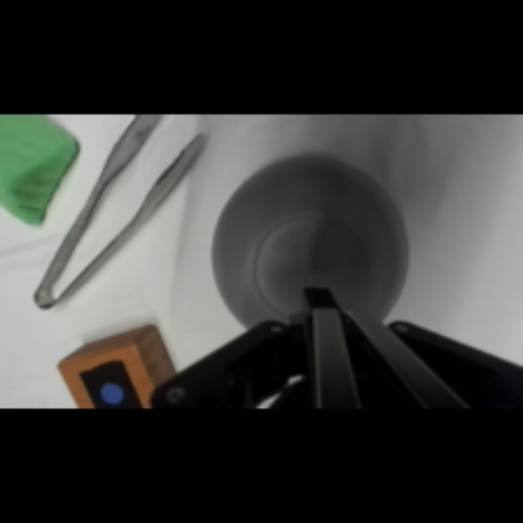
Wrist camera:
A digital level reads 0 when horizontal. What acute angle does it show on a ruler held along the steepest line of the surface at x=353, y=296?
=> 6 degrees.
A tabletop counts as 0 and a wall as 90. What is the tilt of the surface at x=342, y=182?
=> 27 degrees.
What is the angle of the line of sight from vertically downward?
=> 12 degrees.
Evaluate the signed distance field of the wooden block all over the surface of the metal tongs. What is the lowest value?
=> 5.1 centimetres.
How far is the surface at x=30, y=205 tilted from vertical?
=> 10 degrees.
